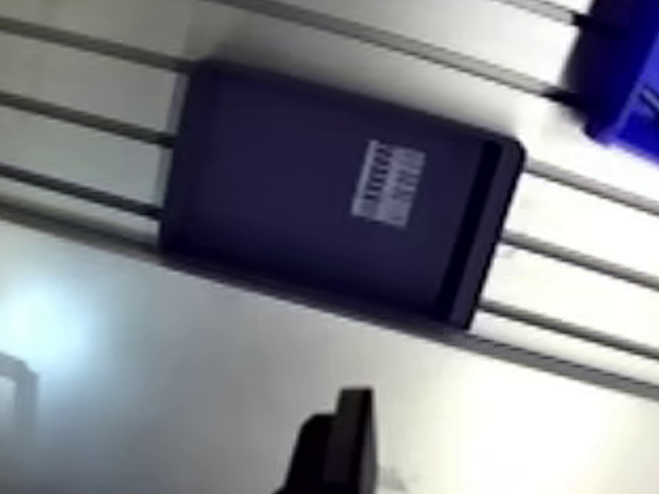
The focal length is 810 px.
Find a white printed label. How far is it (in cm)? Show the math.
Location: (389, 182)
Endpoints: (378, 220), (398, 146)
Apparent size = √((398 - 378)² + (220 - 146)²) = 77 px
Real size ≈ 4.9 cm
Depth = focal length × real size / apparent size = 810 × 4.9 / 77 = 51.5 cm
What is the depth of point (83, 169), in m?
0.51
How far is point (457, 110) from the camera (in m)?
0.50
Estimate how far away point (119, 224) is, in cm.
52.2
